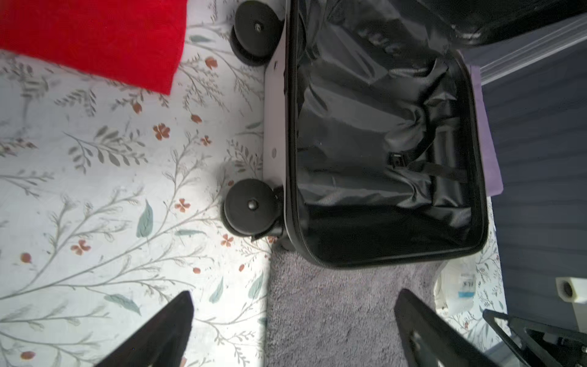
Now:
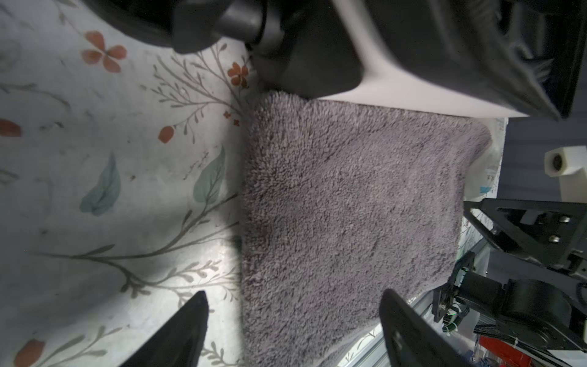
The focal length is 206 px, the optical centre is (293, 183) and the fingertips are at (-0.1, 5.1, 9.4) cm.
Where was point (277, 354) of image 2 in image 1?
out of view
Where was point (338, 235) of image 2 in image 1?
[321, 323]
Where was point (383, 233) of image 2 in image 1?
[353, 325]
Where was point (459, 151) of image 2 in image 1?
[417, 266]
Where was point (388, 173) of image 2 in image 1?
[354, 284]
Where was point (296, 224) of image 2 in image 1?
[295, 314]
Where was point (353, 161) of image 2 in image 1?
[328, 278]
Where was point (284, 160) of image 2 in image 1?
[289, 281]
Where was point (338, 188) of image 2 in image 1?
[320, 294]
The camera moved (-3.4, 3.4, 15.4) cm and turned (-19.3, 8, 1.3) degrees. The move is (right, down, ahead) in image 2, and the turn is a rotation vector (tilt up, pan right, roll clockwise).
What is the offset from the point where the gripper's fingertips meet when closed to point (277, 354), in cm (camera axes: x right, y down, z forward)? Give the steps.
Match in image 1: out of view, so can't triangulate
Depth: about 14.1 cm
Right of the camera: about -1.1 cm
Down from the camera: about 11.0 cm
From the fingertips = (right, down, depth) - fingertips = (-1.1, 11.0, 14.1) - (-0.1, 5.1, 9.4) = (-1.0, 5.9, 4.7) cm
If I closed now, would that point be between the fingertips? no
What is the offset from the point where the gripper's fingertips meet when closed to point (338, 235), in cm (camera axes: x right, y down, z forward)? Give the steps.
Match in image 1: (321, 323)
Lens distortion: small
Corrected for the turn = (321, 323) rotated by (19.3, -8, -1.3) degrees = (292, 237)
Parallax in x = 292 - 338 = -46 px
Pixels from centre = 292 - 293 = -1 px
Depth = (focal length * move right - pixels from centre * move ahead) / parallax = (206 * (-3.4) - (-1) * 15.4) / (-46) = (-700.4 - (-15.4)) / (-46) = -685 / (-46) = 14.9 cm
Right of the camera: about 3.3 cm
Down from the camera: about 3.5 cm
From the fingertips = (right, down, depth) - fingertips = (3.3, 3.5, 14.9) - (-0.1, 5.1, 9.4) = (3.4, -1.6, 5.5) cm
If I closed now, would that point be between the fingertips? no
